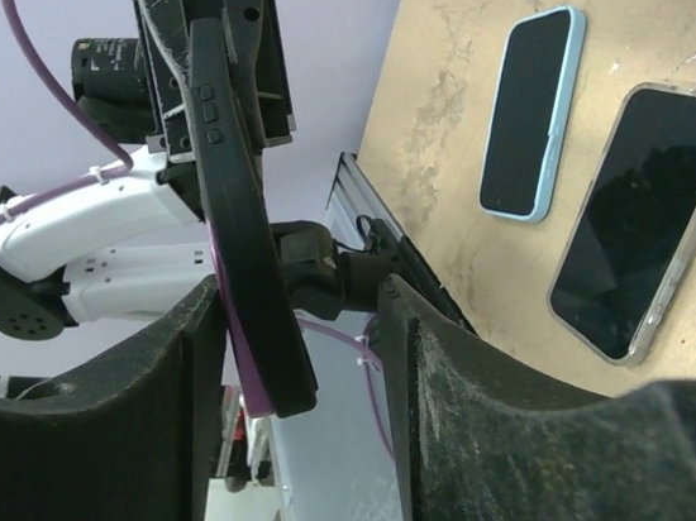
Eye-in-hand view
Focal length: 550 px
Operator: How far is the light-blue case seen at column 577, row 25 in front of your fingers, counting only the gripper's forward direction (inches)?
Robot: 10.0
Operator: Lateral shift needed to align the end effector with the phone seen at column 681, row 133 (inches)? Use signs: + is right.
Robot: 7.6
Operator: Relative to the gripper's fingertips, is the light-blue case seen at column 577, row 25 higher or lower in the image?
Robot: higher
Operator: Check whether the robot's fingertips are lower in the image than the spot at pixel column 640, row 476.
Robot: no
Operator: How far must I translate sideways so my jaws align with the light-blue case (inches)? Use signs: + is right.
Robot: 7.1
